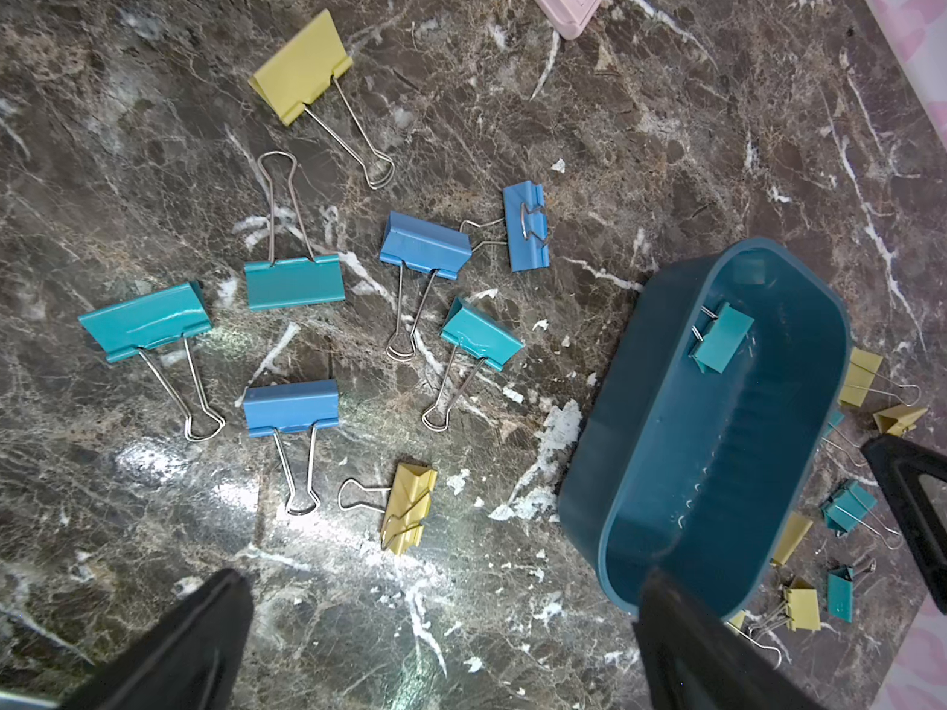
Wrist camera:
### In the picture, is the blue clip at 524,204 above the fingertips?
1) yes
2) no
1)

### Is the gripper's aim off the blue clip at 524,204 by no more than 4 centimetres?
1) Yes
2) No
2)

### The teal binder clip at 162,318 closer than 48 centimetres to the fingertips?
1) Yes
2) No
1)

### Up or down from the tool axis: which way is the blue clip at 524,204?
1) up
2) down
1)

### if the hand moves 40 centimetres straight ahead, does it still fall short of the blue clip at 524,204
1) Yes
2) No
2)

